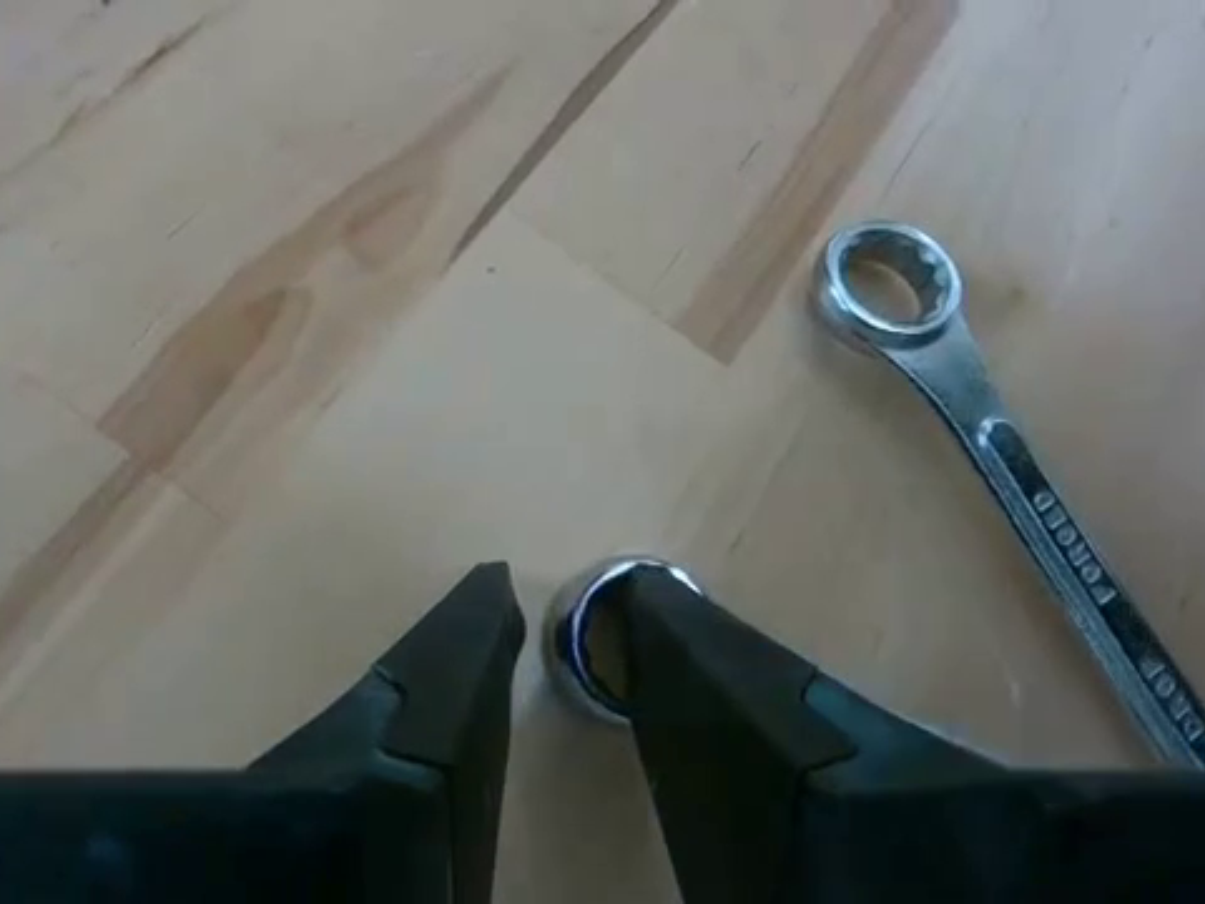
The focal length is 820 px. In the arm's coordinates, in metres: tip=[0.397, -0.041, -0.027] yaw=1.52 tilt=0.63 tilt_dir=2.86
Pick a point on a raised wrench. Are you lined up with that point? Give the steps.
Raised wrench: at (618, 624)
Where the gripper would land if it went straight down: (558, 605)
Gap right in the image ≈ 0.005 m
Gap up in the image ≈ -0.003 m
Image right, in the arm's axes = (cos(yaw), sin(yaw)) = (cos(1.52), sin(1.52)) = (0.051, 0.999)
Image up, in the arm's axes = (-sin(yaw), cos(yaw)) = (-0.999, 0.051)
Move = gap right × image right + gap up × image up = 0.005 × (0.051, 0.999) + (-0.003) × (-0.999, 0.051) = (0.003, 0.005) m
Target = tip + move = (0.397, -0.041) + (0.003, 0.005) = (0.400, -0.036) m
Length of the move = √(0.003² + 0.005²) = 0.006 m
Lined up (within 0.02 m)? 0.006 < 0.02, so yes
